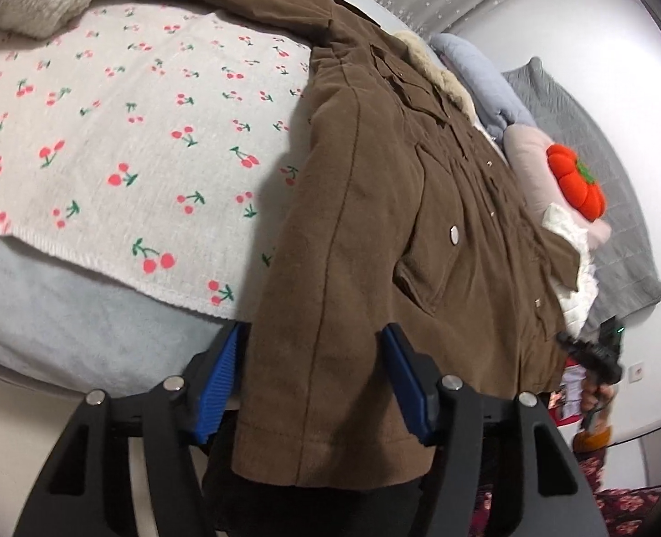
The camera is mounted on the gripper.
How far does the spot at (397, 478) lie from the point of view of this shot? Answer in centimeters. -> around 8.6 cm
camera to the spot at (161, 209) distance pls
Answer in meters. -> around 0.098 m
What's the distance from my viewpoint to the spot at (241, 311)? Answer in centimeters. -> around 11.1 cm
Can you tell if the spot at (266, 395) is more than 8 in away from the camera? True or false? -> false
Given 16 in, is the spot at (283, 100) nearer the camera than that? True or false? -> true
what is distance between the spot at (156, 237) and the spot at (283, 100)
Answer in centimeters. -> around 13.6 cm
